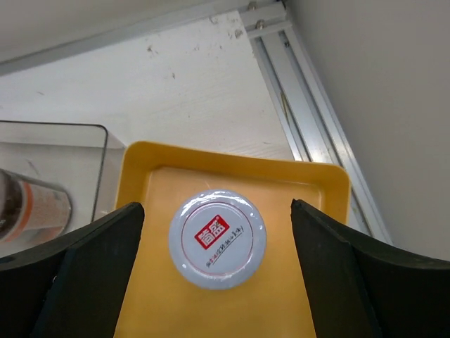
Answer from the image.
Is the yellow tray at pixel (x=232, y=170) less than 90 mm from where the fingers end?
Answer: no
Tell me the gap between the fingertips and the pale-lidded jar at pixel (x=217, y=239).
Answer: Right now, the pale-lidded jar at pixel (x=217, y=239) is 2.9 cm from the gripper tips.
